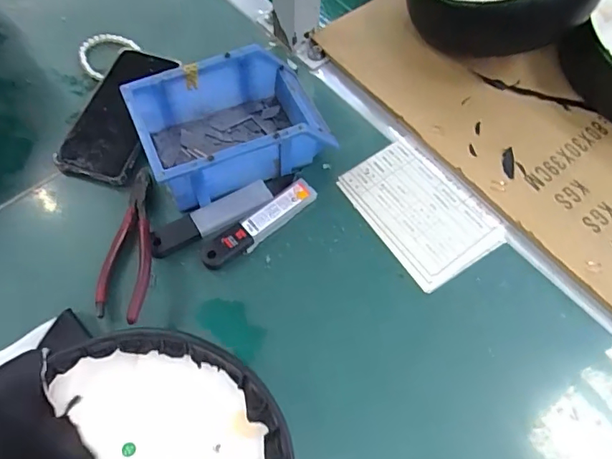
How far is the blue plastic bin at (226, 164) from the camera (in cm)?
49.0
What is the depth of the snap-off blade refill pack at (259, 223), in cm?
47.7
